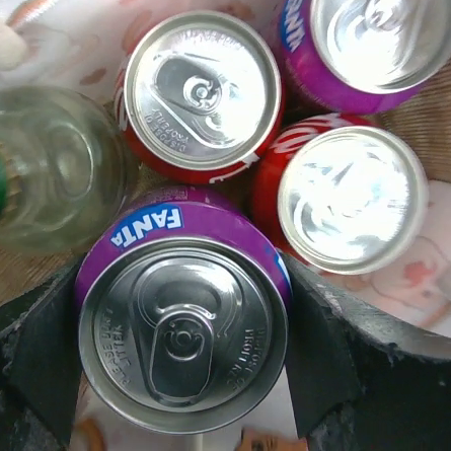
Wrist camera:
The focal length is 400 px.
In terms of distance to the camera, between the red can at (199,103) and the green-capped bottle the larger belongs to the red can.
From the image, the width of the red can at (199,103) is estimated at 0.06 m.
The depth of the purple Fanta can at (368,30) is 0.14 m.
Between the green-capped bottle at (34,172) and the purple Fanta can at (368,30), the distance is 0.12 m.
